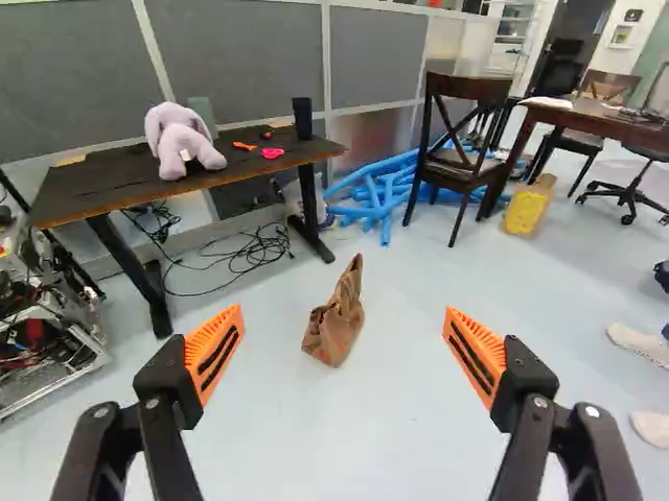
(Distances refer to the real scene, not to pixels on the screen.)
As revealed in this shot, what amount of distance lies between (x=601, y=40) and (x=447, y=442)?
25.028ft

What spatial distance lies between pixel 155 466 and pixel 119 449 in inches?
1.46

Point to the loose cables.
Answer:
(255,248)

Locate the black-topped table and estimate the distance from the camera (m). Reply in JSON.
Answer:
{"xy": [94, 193], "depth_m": 0.788}

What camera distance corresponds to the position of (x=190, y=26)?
3.310 ft

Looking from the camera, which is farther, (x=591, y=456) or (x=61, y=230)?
(x=61, y=230)

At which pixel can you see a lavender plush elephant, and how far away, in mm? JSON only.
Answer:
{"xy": [184, 141], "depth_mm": 841}

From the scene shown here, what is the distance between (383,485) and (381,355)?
42.3 cm

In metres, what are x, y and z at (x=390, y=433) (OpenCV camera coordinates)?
(0.160, 0.588, 0.845)

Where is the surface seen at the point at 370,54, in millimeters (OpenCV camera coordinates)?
(167, -1281, 1514)

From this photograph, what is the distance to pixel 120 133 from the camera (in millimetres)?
1082

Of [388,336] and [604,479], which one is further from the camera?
[388,336]

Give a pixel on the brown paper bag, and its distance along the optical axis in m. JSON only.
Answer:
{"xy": [335, 327], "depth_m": 0.925}

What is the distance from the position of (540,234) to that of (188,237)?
7.747ft

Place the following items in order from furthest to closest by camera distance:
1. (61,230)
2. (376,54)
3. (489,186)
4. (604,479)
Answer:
(489,186) > (376,54) > (61,230) > (604,479)

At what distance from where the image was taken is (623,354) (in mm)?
1055

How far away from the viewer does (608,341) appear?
1101 millimetres

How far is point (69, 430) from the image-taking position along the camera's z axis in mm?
826

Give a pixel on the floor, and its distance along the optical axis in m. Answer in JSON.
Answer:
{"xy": [402, 408], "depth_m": 0.905}

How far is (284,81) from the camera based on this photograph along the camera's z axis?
1.329 metres

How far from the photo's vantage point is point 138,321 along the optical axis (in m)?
1.171

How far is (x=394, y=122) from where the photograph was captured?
1926mm
